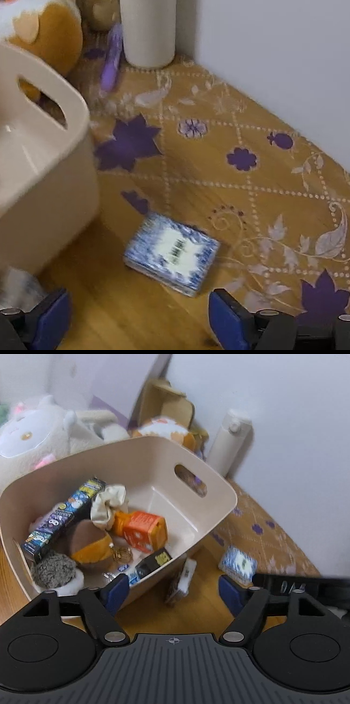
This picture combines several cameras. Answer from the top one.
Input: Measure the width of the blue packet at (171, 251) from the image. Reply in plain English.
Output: The blue packet at (171, 251) measures 6.5 cm across.
